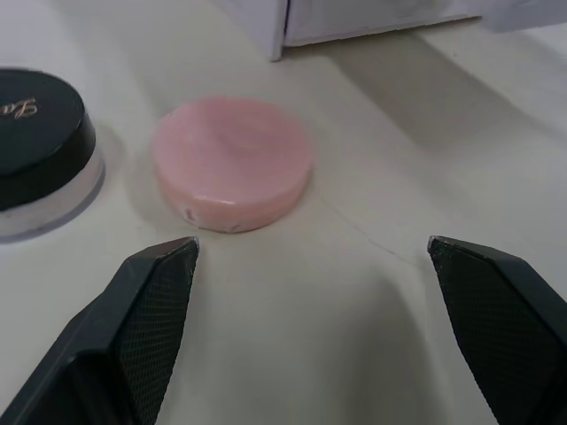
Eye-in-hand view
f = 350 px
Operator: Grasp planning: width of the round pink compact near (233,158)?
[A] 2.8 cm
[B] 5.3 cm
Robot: B
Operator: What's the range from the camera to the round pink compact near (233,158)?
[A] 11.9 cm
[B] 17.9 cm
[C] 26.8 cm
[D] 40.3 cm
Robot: A
